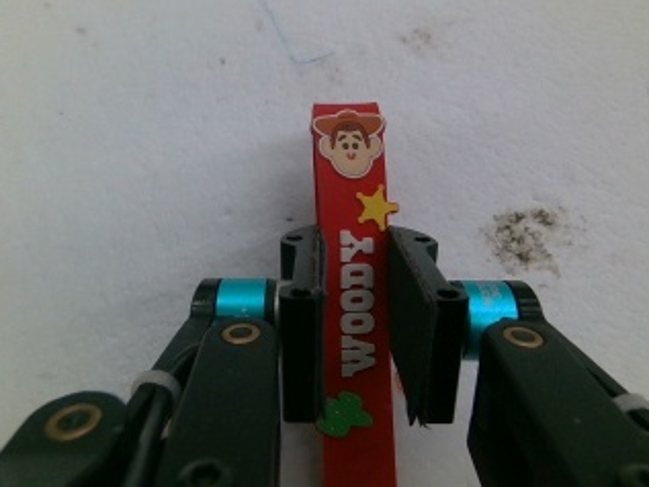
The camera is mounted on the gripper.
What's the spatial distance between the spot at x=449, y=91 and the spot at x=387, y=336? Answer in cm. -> 8.9 cm
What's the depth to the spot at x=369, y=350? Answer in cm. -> 8.8 cm
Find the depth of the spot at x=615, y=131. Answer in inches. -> 5.5 in
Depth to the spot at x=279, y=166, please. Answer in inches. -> 5.2 in
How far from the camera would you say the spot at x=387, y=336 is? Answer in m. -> 0.089 m
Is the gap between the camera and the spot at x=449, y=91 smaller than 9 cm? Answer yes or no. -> no
